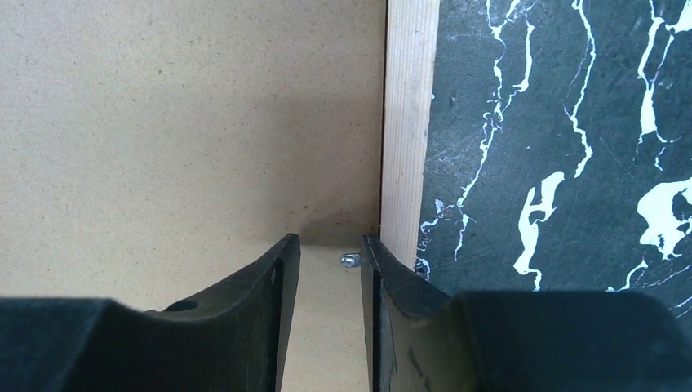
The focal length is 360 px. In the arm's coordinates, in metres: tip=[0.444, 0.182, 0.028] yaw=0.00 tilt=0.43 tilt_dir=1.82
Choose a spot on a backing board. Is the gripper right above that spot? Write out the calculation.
Backing board: at (188, 123)
Going straight down, the gripper lands at: (329, 235)
Offset right in the image: about -0.052 m
Offset up in the image: about 0.049 m
Image right, in the arm's axes = (cos(yaw), sin(yaw)) = (cos(0.00), sin(0.00)) = (1.000, 0.000)
Image up, in the arm's axes = (-sin(yaw), cos(yaw)) = (0.000, 1.000)
Move = offset right * image right + offset up * image up = -0.052 * (1.000, 0.000) + 0.049 * (0.000, 1.000) = (-0.052, 0.049) m
New position = tip + move = (0.444, 0.182) + (-0.052, 0.049) = (0.392, 0.231) m
Length of the move = sqrt((-0.052)^2 + 0.049^2) = 0.071 m
Lined up (within 0.02 m)? 0.071 >= 0.02, so no
